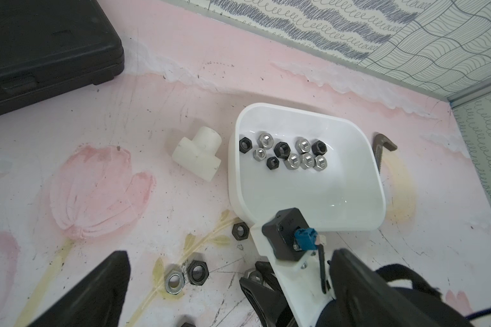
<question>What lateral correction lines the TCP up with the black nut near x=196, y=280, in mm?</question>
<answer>41 mm to the left</answer>
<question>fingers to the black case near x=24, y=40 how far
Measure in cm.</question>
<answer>Approx. 31.4 cm</answer>
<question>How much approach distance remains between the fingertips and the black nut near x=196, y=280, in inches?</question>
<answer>Approx. 3.8 in</answer>
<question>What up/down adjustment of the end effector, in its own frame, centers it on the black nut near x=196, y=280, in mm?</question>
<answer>165 mm down</answer>
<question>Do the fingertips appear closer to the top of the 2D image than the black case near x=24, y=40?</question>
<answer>No</answer>
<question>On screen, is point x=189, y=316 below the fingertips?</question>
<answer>Yes</answer>
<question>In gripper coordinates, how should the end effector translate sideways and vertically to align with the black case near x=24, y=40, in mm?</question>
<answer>231 mm to the left and 74 mm up</answer>
